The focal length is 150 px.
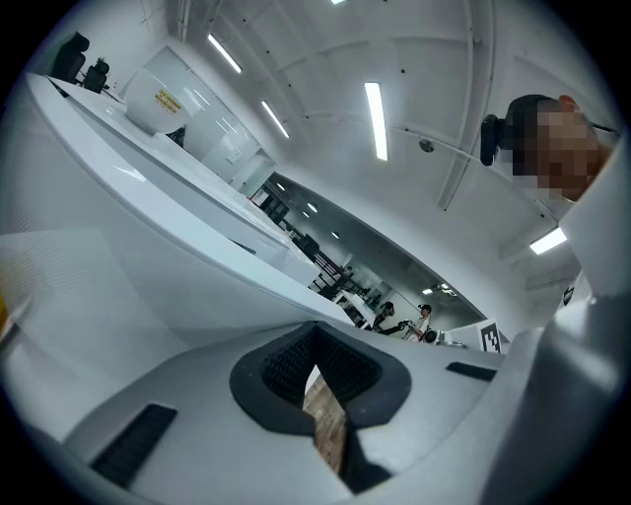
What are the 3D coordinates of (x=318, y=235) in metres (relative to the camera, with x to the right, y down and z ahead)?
(0.142, -0.505, 5.088)

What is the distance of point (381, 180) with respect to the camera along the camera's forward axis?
3.21 meters

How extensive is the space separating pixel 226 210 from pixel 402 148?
3.48 m

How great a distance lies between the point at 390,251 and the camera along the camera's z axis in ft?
14.24

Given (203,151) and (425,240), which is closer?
(425,240)

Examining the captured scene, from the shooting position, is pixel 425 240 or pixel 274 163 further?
pixel 274 163

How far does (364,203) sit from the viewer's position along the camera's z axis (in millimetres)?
3336

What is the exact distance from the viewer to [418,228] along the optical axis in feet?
8.86

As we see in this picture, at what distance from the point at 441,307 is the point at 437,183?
3.97 meters

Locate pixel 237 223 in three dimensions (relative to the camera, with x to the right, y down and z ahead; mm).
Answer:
(-96, -33, 171)

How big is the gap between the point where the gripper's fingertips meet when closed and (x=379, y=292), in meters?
5.04

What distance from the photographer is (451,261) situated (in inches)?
90.65

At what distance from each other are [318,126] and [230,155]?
9.196 feet

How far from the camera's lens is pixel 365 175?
134.51 inches

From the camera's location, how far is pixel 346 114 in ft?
8.62

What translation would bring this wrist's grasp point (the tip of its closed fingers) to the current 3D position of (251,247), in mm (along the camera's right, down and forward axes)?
(-97, -57, 92)

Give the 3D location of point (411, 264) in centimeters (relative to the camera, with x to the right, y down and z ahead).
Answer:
(299.7, 46.4, 413.5)

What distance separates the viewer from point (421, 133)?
5.895 ft

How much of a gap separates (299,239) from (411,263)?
3828mm

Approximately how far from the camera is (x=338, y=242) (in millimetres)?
4818

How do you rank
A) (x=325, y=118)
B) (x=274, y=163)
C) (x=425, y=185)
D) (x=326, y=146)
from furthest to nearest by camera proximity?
1. (x=274, y=163)
2. (x=326, y=146)
3. (x=325, y=118)
4. (x=425, y=185)

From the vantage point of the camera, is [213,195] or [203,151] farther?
[203,151]

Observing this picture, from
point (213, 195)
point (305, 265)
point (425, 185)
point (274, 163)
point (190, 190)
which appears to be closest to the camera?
point (190, 190)

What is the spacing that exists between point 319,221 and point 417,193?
10.281 feet

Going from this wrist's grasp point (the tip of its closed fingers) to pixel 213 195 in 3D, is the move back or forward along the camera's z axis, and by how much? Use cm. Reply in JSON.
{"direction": "forward", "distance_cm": 3.4}

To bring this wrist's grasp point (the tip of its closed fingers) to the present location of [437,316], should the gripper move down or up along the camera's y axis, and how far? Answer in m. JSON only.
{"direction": "down", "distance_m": 2.127}

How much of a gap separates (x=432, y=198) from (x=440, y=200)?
0.848 ft
